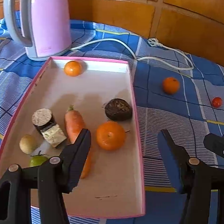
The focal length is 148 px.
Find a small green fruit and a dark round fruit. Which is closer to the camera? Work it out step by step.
Small green fruit: at (37, 161), depth ≈ 13.8 cm
Dark round fruit: at (118, 109), depth ≈ 22.8 cm
Compare the depths: 13.8 < 22.8
Answer: small green fruit
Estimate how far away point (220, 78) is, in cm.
41.0
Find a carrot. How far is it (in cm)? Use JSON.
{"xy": [74, 125], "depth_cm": 18.9}
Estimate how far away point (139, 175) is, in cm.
15.8
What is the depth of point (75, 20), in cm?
46.7
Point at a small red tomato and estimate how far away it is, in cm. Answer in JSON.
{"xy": [216, 102], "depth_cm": 30.9}
